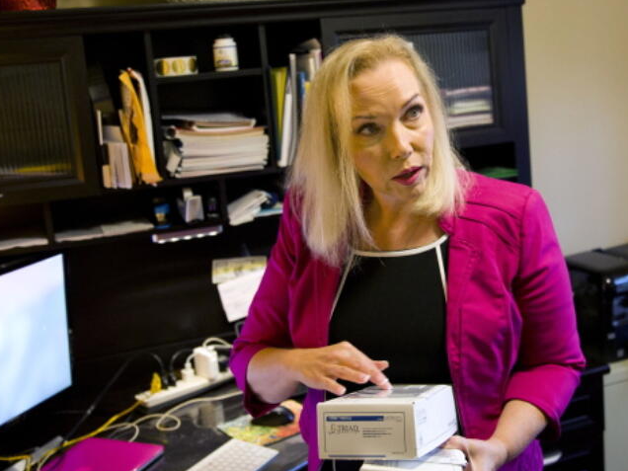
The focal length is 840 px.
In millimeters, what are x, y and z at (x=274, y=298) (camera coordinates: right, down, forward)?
(-81, 132, 1780)

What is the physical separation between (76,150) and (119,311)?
2.11 ft

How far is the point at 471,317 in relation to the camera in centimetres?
155

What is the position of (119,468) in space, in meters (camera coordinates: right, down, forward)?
(-0.45, 0.55, 2.05)

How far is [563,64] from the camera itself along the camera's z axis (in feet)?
10.1

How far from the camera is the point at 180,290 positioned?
2.76 m

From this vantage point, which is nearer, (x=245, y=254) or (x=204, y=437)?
(x=204, y=437)

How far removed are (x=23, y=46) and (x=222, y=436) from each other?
1114 millimetres

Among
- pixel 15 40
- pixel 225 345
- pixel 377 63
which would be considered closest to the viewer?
pixel 377 63

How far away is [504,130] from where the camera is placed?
258 cm

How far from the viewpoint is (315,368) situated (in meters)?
1.56

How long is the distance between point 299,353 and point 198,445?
69 centimetres

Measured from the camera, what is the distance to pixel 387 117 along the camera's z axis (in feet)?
5.31

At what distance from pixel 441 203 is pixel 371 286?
212mm

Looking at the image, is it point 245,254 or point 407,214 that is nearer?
point 407,214

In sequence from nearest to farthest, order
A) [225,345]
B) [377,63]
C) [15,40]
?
[377,63], [15,40], [225,345]

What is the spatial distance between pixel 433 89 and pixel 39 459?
132 centimetres

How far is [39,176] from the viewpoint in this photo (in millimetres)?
2262

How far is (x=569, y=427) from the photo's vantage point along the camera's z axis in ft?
8.02

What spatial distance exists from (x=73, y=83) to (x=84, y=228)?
1.52 feet

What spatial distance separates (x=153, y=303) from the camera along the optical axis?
2743mm

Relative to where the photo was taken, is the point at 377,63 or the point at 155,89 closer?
the point at 377,63

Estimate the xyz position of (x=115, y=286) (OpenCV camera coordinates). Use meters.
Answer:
(-0.61, 0.16, 2.70)
